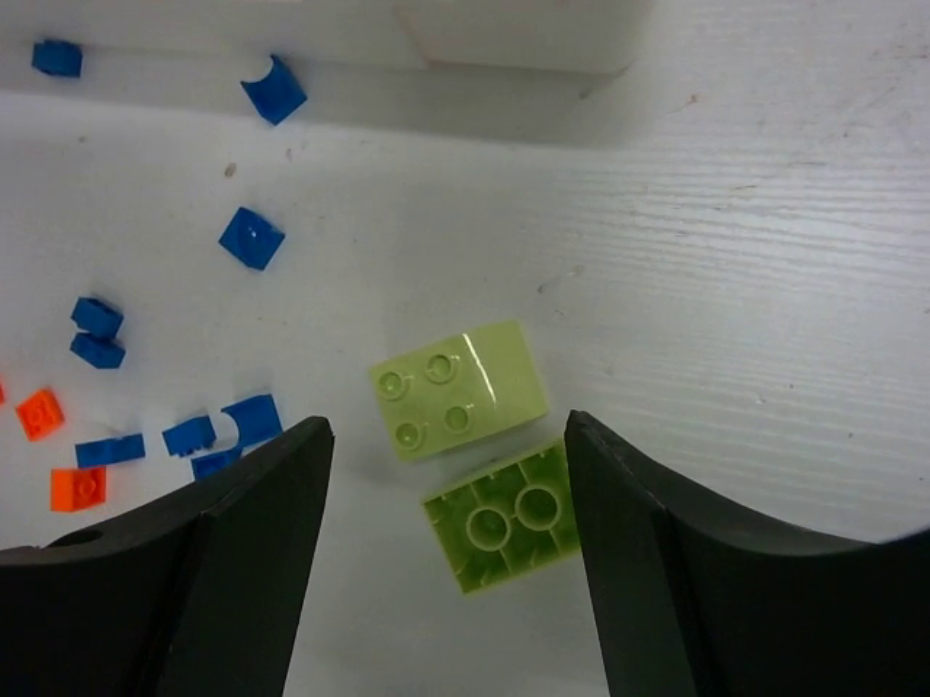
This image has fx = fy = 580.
1. Sweeping your eyes across this photo in one direction, from which side, left or right, should you start so that the lime green square lego at column 467, row 388 is seen before the blue brick at column 192, row 436?
Right.
2. To drag the lime green square lego at column 467, row 388 away from the blue brick at column 192, row 436, should I pull it leftward in the picture?
No.
